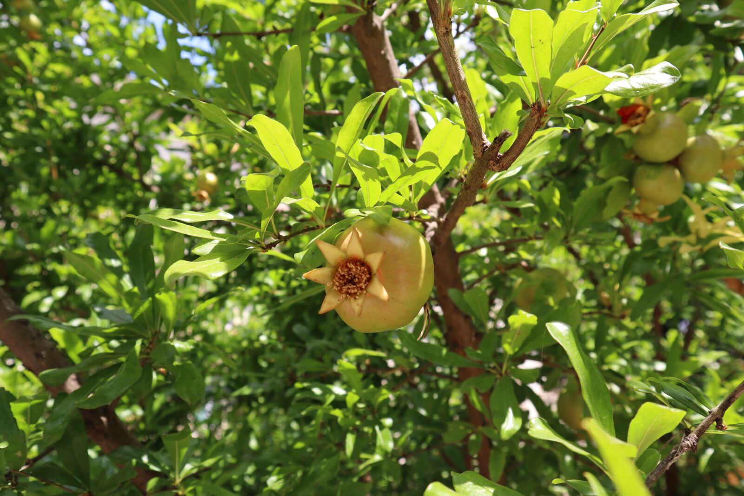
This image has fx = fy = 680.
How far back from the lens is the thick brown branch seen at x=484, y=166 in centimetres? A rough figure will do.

40 centimeters

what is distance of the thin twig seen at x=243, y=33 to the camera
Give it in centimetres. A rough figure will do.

61 centimeters

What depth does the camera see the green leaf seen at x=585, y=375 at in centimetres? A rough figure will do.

40 centimeters

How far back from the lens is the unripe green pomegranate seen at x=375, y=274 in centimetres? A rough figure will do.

40 centimeters

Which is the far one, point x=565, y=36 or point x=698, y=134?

point x=698, y=134

